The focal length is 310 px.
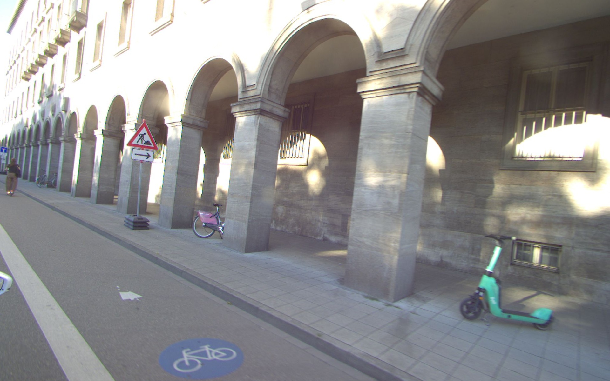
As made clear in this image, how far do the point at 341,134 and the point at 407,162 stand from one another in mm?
5279

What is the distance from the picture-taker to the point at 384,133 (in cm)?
498

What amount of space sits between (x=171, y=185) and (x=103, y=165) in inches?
280

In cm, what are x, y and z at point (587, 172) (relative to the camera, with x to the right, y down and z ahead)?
(533, -48, 595)

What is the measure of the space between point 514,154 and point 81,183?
1941cm

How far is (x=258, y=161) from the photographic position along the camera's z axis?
7.15 metres

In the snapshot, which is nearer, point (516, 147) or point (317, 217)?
point (516, 147)

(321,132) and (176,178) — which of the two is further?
(321,132)

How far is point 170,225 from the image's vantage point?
9525 millimetres

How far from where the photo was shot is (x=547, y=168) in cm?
632

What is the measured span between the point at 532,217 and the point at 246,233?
6072mm

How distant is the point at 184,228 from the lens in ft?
31.9

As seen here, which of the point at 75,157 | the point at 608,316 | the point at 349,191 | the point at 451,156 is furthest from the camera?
the point at 75,157

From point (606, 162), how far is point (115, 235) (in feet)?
34.8

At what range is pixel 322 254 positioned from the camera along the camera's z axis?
7734 mm

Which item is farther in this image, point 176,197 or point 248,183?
point 176,197

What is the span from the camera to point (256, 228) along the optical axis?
23.7 feet

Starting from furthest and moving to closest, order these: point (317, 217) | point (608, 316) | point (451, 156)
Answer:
point (317, 217)
point (451, 156)
point (608, 316)

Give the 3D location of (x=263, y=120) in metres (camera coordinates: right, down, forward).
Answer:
(-0.97, -1.73, 7.16)

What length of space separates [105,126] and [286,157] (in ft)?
30.0

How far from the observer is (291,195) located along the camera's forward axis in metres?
11.0

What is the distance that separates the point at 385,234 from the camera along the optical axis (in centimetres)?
484

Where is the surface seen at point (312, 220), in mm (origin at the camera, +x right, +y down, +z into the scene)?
(210, 678, 10255)
